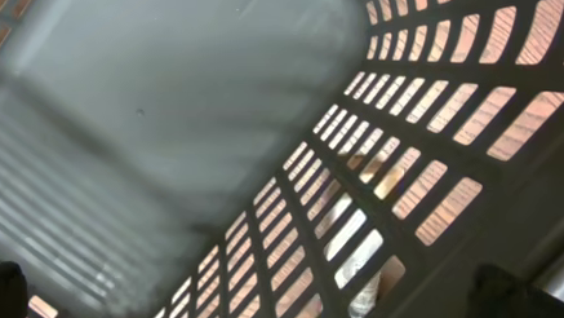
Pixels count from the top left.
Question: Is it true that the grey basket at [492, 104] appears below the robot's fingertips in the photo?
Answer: no

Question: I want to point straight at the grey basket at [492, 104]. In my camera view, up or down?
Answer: up

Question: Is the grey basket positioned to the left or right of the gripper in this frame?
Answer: right

